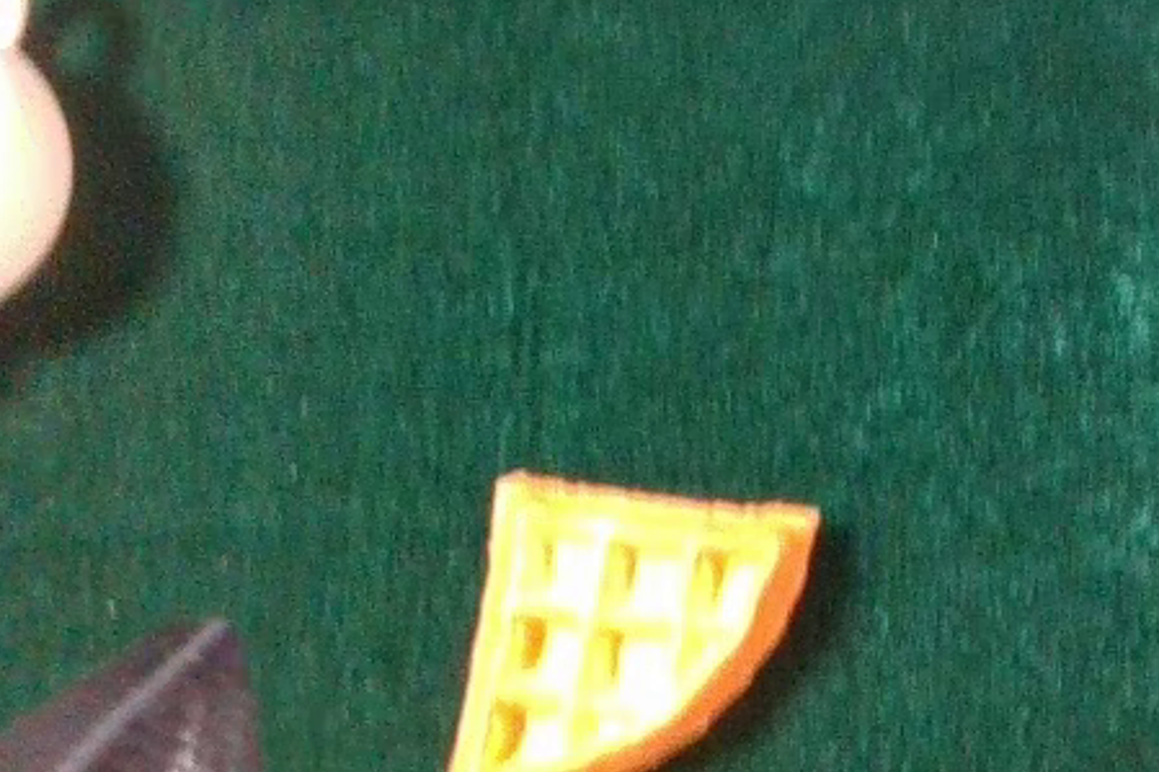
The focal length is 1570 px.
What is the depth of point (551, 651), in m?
0.41
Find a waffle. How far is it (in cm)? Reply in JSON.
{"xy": [636, 608], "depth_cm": 40.6}
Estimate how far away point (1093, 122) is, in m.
0.46
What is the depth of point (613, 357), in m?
0.45
